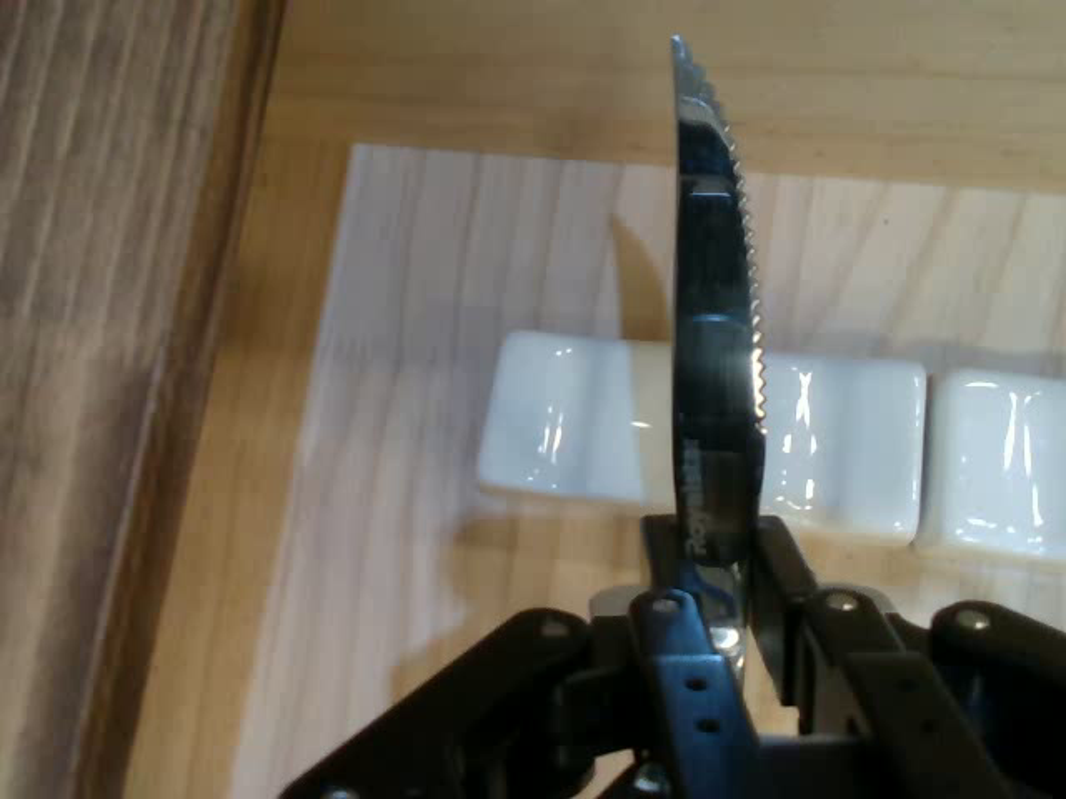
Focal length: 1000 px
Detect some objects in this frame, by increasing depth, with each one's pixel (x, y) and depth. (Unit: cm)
- white ceramic dish: [996, 443], 23.0 cm
- white ceramic dish: [568, 416], 25.1 cm

